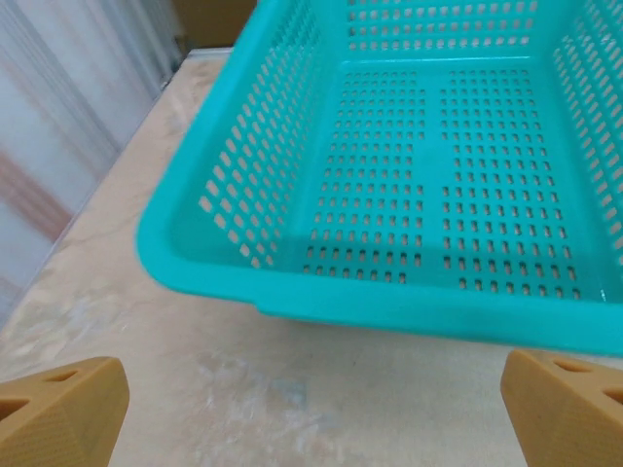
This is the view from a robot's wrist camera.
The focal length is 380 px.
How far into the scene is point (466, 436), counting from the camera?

18.6 centimeters

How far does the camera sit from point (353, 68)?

37.8 centimeters

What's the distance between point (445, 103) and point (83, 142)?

36.9 centimeters

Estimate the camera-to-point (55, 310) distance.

26.8 centimeters

